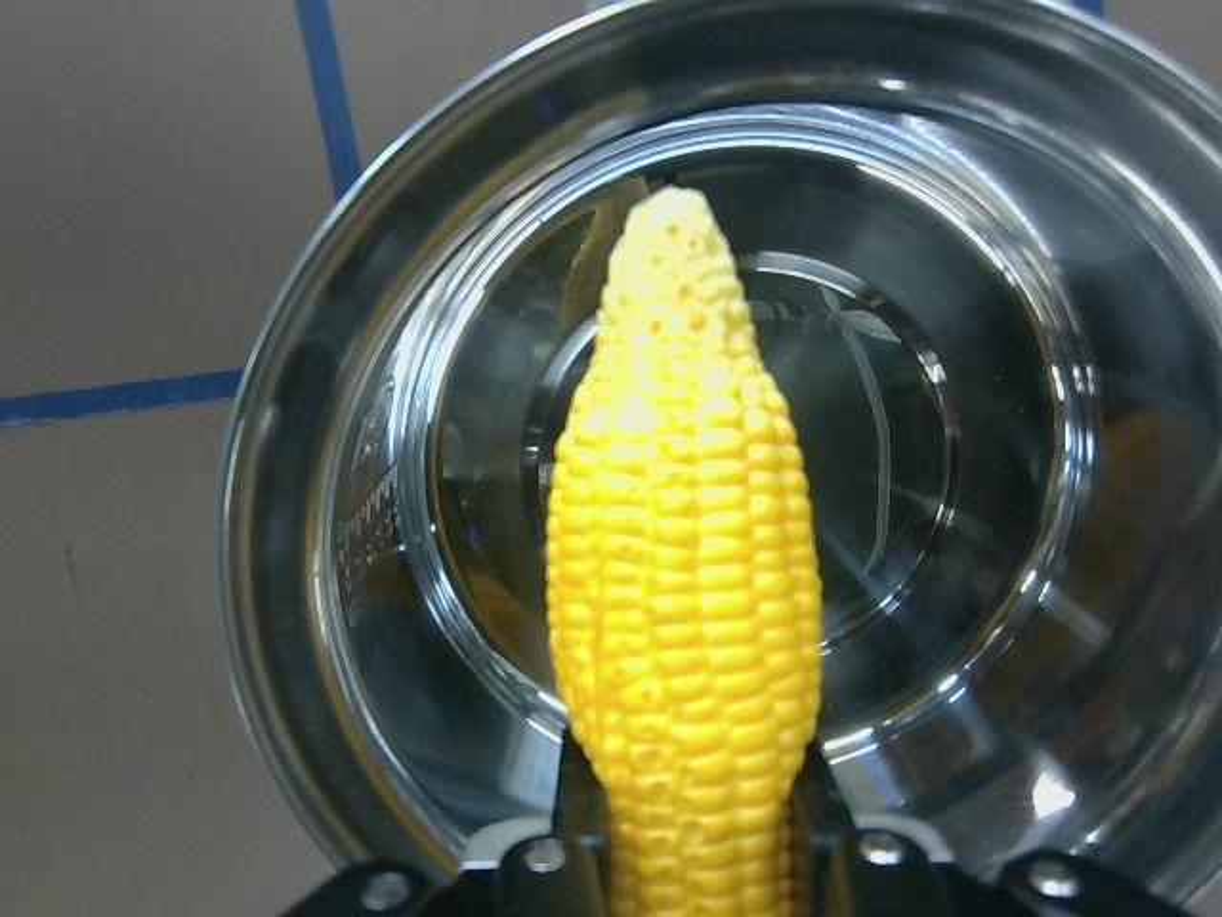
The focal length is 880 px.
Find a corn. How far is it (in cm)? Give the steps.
Location: (690, 572)
Edges: (547, 556), (816, 549)
Span in the image = √((816 - 547)² + (556 - 549)²) = 269 px
Real span ≈ 4.1 cm
Distance = focal length · real span / span in the image = 880 · 4.1 / 269 = 13.4 cm
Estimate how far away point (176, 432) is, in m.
0.307
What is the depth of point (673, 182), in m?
0.237
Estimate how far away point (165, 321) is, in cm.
29.6
